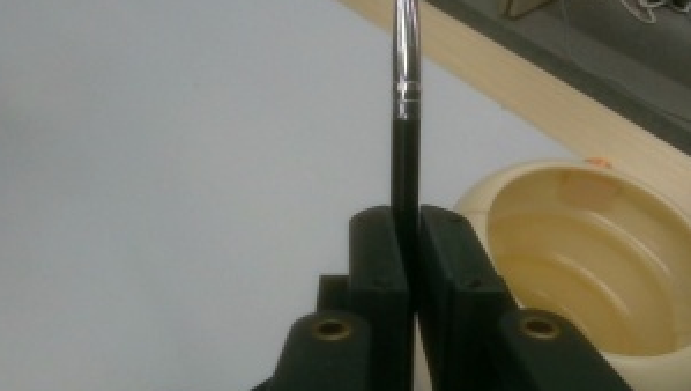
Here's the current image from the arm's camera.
(1) Quick one: depth of the cream ribbed holder seen at (606, 271) (meters)? Just the number.
Solution: 0.213
(2) The surface at (687, 160) closer than 0.18 m to the lens?
Solution: no
(3) For this image, is the camera closer to the surface at (359, 294) or not, when compared with the surface at (583, 19)?
Solution: yes
(4) In three-dimensional space, how far apart are the cream ribbed holder seen at (606, 271) and the surface at (105, 336) (meters)? Just the number.
Solution: 0.237
(5) What's the camera depth reading for the surface at (51, 107) (meters)? Just the number.
Solution: 0.354
